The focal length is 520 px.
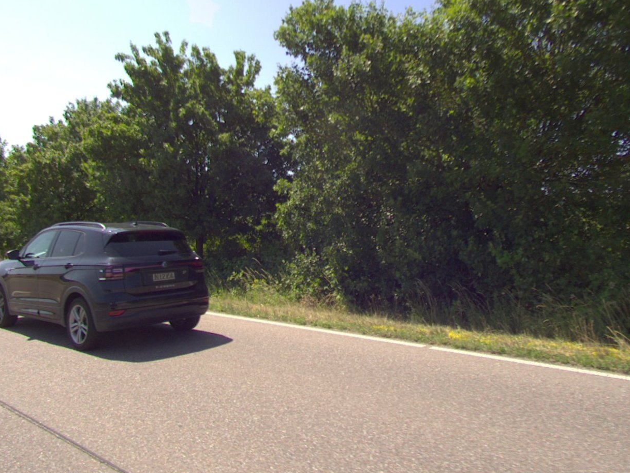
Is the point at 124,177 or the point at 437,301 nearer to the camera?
the point at 437,301

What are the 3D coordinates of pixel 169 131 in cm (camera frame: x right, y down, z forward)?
(-420, -294, 1469)

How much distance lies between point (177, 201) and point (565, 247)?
34.3 feet

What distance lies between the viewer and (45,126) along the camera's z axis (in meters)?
23.1

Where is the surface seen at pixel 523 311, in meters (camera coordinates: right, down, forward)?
(3.54, 1.23, 8.93)

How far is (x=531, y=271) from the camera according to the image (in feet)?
29.8

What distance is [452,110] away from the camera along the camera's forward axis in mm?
9191

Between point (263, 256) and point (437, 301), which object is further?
point (437, 301)

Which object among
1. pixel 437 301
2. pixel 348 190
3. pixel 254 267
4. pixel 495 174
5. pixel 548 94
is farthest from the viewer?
pixel 348 190

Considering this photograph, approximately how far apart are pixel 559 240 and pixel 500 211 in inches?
60.1

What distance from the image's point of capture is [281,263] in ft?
17.7

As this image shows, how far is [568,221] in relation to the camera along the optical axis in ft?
34.0

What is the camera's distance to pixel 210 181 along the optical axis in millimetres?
17098

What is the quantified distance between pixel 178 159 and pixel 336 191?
5179 mm

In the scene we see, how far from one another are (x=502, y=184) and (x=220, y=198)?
369 inches

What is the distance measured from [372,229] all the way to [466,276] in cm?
231

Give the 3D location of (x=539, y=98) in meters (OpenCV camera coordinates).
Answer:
(3.51, -2.10, 8.16)

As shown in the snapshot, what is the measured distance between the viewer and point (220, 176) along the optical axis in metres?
14.7

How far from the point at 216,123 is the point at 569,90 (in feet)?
33.6

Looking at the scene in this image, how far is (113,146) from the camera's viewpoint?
14765 mm

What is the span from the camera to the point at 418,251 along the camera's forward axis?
979 cm

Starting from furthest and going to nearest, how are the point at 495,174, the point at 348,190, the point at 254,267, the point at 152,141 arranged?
1. the point at 152,141
2. the point at 348,190
3. the point at 495,174
4. the point at 254,267

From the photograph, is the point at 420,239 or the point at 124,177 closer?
the point at 420,239
